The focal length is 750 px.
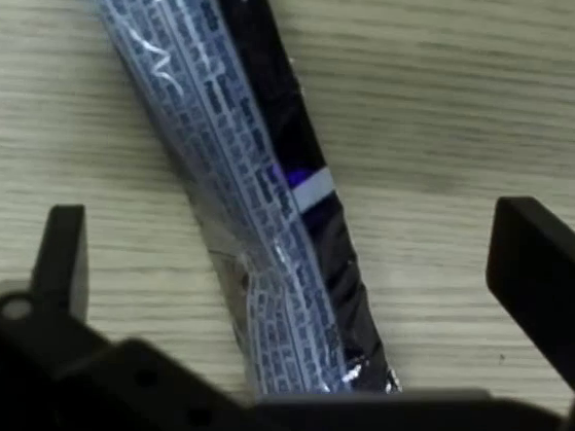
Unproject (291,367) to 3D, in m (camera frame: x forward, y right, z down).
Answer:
(0.190, 0.000, 0.037)

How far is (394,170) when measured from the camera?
0.20 m

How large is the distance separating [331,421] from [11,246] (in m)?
0.13

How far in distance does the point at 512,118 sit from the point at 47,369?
0.469 ft

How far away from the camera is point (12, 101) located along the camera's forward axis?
18.2 centimetres

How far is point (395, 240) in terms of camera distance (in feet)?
0.69

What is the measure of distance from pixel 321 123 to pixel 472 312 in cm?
6.8

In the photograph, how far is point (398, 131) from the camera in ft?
0.65

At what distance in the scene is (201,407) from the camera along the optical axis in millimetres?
85

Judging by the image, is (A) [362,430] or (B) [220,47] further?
(B) [220,47]

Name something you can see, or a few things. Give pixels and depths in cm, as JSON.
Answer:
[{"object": "wrapped bar", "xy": [223, 104], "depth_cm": 16.5}]

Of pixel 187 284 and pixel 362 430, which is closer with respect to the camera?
pixel 362 430

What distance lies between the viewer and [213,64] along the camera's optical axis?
16.2 centimetres

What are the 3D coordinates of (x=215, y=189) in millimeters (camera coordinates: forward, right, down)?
(173, -17, -6)

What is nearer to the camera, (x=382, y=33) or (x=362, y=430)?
(x=362, y=430)

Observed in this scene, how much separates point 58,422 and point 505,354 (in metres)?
0.16

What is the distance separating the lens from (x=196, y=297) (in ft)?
0.69

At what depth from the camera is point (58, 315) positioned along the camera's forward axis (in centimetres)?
10.8
